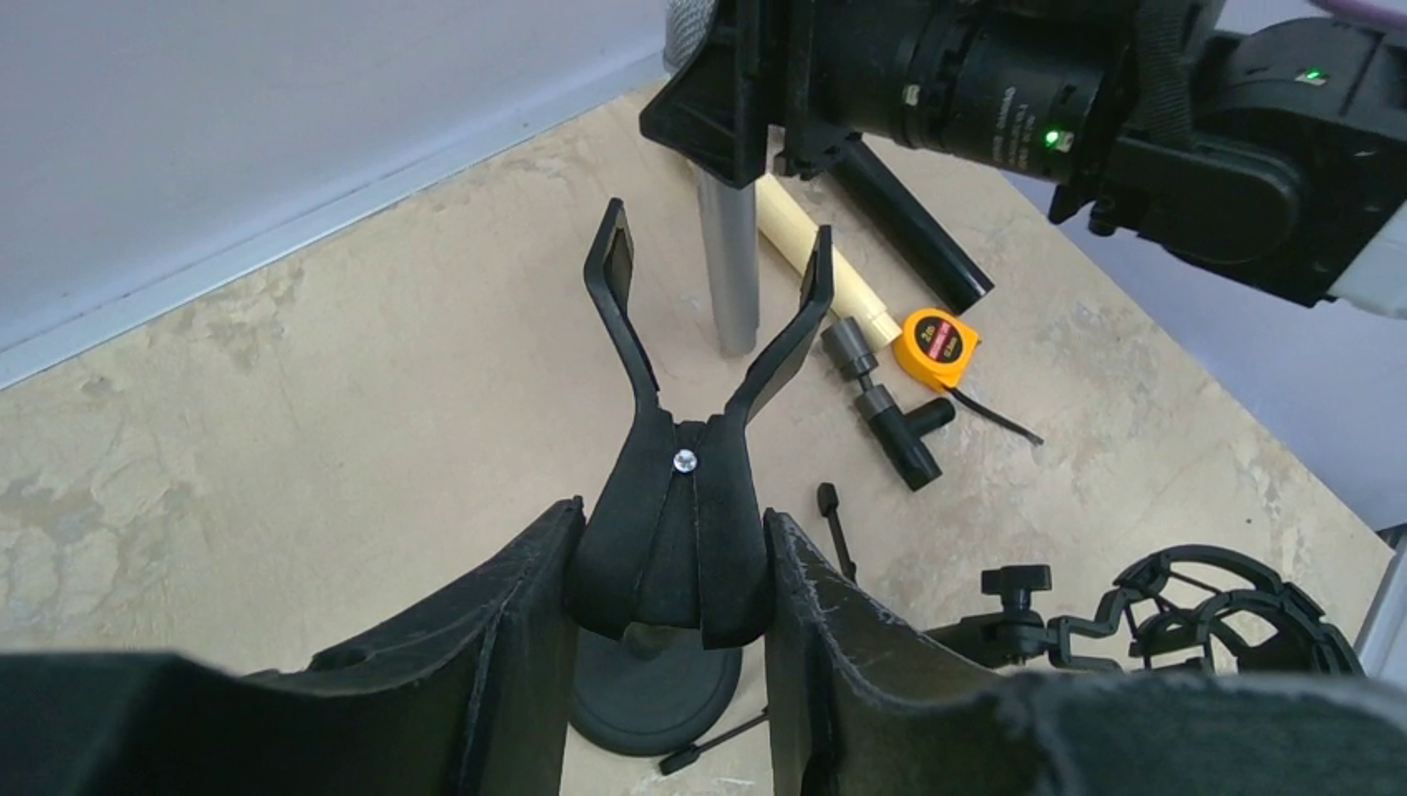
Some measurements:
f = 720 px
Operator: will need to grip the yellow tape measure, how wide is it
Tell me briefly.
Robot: Best guess: 2.2 inches.
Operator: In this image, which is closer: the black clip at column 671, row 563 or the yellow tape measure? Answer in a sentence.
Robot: The black clip is nearer.
